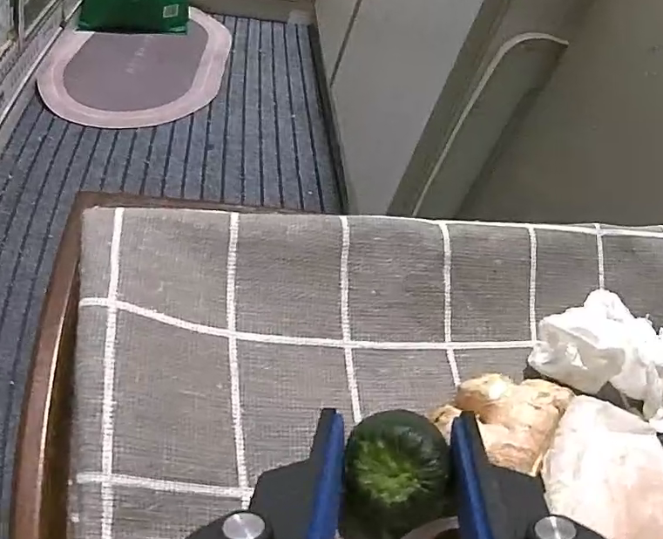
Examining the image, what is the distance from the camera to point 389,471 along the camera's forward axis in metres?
0.11

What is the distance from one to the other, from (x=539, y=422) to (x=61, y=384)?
11.6 cm

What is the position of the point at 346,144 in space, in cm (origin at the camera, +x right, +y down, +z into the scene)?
(2.2, -20.4, 85.9)

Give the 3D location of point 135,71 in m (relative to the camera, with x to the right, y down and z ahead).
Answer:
(-0.412, -0.405, 1.001)

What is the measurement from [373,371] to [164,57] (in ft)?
3.61

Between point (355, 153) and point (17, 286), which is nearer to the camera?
point (17, 286)

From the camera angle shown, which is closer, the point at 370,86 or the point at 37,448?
the point at 37,448

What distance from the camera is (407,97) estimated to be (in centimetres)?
60.9

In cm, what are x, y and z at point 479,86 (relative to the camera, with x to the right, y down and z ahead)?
(14.2, -18.2, 49.2)

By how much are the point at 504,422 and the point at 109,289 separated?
10.3 cm

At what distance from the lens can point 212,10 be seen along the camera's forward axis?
1.25 m

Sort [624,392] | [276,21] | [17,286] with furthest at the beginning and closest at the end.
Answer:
[276,21] → [17,286] → [624,392]

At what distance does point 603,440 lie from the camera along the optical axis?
0.391 ft

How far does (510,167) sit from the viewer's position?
0.51 meters

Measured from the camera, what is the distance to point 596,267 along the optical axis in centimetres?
17.8

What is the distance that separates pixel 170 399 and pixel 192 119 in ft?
2.98

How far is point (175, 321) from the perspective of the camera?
0.13 m

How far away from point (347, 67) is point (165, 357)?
861 millimetres

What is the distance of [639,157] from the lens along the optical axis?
337 mm

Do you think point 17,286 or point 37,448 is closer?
point 37,448

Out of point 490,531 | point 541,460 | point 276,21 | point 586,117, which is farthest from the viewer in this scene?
point 276,21

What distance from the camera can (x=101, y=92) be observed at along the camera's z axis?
929mm

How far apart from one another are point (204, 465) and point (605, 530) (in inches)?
3.71
